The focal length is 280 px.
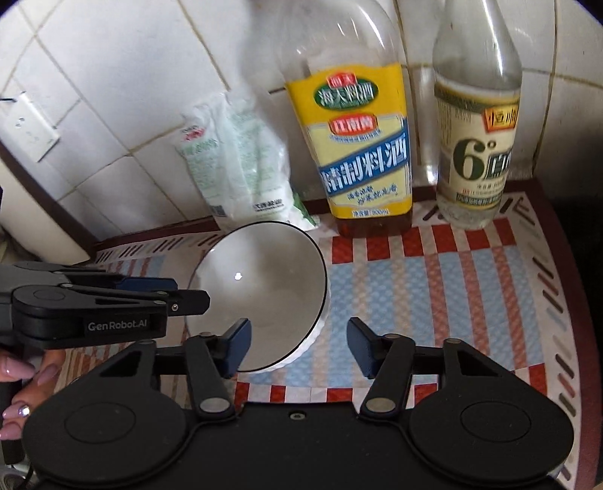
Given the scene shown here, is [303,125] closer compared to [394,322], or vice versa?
[303,125]

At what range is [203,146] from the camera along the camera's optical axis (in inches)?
9.38

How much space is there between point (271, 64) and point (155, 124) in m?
0.14

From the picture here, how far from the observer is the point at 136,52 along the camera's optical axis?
0.533ft

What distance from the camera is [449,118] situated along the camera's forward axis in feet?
0.50

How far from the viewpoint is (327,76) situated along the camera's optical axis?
0.13m

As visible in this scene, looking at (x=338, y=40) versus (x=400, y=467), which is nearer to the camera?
(x=400, y=467)

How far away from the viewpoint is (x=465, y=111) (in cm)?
13.6

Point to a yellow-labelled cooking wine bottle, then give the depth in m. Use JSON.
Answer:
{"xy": [361, 150], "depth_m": 0.173}

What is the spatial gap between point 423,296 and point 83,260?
52.8 centimetres

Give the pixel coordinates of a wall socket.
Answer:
(26,128)

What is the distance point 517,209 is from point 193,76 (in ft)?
1.08

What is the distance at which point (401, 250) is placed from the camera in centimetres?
24.0

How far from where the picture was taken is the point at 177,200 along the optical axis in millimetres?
339

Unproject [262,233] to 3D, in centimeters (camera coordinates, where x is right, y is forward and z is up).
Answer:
(-2.6, 22.1, 2.2)

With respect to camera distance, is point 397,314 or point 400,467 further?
point 397,314

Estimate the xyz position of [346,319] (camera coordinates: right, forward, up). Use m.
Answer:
(0.041, 0.226, -0.048)

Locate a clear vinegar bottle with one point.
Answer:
(478, 150)

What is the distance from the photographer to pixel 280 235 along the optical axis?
0.702ft

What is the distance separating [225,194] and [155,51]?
15.5 cm
